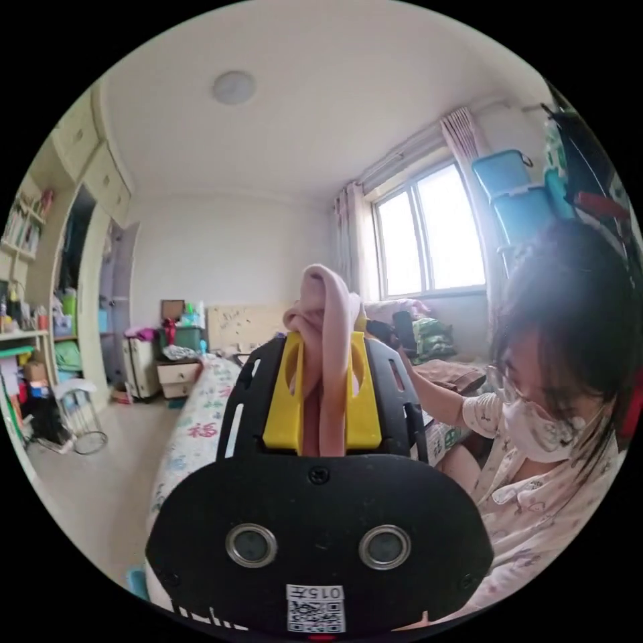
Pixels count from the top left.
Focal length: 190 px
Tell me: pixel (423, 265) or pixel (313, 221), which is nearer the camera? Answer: It's pixel (423, 265).
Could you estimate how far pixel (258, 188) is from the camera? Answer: It's about 2.82 m away.
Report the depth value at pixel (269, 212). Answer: Around 3.08 m.
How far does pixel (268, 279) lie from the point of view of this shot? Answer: Around 3.20 m.
